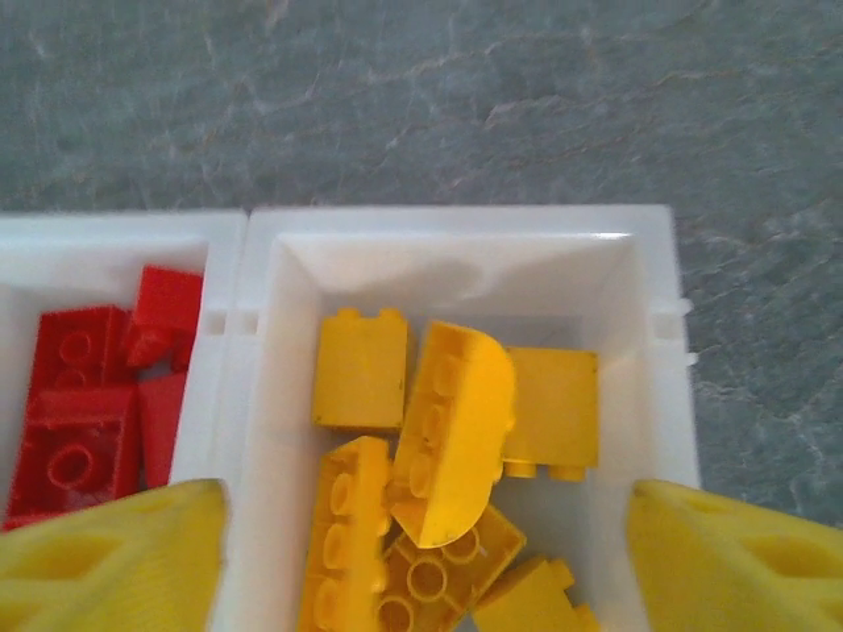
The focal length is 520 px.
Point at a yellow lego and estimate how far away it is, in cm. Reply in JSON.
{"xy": [366, 354], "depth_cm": 17.4}
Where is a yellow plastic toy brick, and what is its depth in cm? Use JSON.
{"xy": [461, 408], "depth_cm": 14.6}
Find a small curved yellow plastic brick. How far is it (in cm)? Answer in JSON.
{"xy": [344, 572], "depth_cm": 14.7}
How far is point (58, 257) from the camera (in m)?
0.164
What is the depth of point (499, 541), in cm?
16.5
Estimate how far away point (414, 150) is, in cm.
24.6
